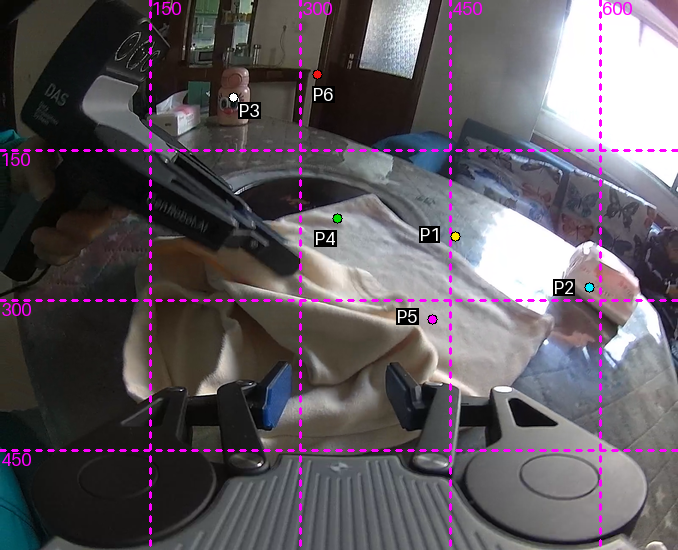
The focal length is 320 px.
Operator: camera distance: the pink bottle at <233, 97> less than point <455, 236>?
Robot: no
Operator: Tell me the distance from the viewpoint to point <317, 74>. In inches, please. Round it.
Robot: Depth: 81 inches.
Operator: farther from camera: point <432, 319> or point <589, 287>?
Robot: It's point <589, 287>.
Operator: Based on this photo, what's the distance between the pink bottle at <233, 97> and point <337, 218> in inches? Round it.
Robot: Straight line: 21 inches.
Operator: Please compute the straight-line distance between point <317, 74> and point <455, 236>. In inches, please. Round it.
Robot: 93 inches
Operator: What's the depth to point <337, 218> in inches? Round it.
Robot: Roughly 14 inches.
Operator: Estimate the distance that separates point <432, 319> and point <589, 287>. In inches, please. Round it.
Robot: 11 inches or so.
